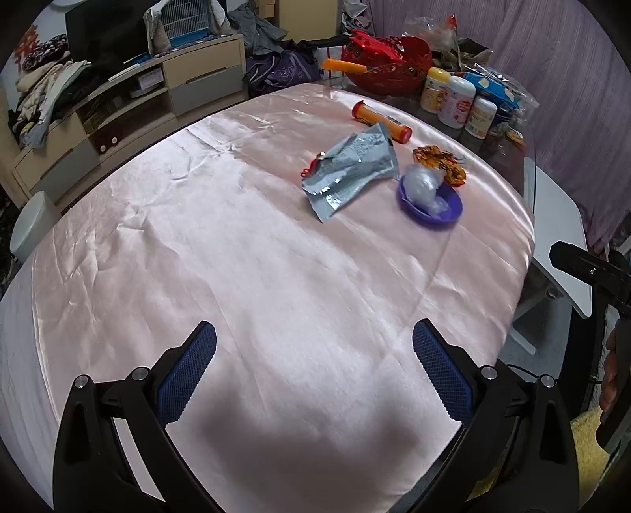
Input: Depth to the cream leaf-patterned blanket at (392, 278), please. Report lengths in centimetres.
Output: not visible
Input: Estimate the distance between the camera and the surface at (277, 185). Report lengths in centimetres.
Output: around 25.5 cm
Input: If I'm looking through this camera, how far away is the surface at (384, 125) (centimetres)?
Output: around 23.9 cm
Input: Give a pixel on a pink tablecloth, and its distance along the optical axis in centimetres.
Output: (237, 257), 20.4 cm
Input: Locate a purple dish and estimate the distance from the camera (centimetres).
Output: (447, 214), 23.8 cm
